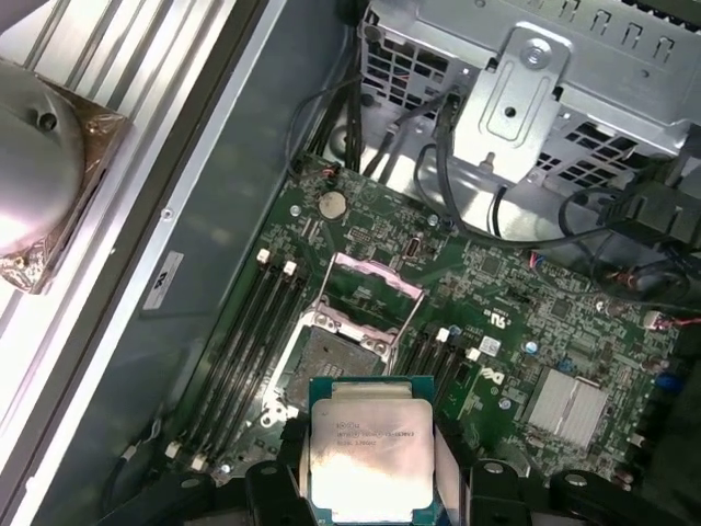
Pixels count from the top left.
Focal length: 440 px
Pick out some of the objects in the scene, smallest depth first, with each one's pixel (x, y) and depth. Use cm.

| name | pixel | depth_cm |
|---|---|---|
| metal CPU socket | [371, 460] | 15.1 |
| black cable | [444, 136] | 25.0 |
| black cable | [306, 102] | 28.8 |
| green motherboard | [550, 375] | 30.0 |
| black cable | [433, 105] | 30.0 |
| gray rounded part | [42, 156] | 30.3 |
| black cable | [564, 226] | 30.3 |
| black cable | [594, 270] | 30.8 |
| black memory slot | [272, 344] | 31.0 |
| black memory slot | [216, 370] | 31.2 |
| black memory slot | [250, 345] | 31.4 |
| black memory slot | [252, 309] | 31.5 |
| black cable | [502, 191] | 32.0 |

